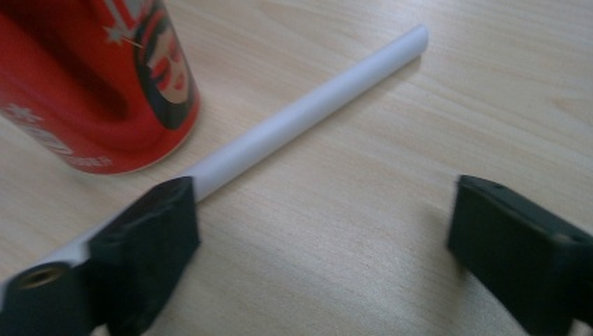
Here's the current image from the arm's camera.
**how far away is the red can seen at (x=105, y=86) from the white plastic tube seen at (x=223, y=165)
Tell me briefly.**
Somewhere around 4.2cm.

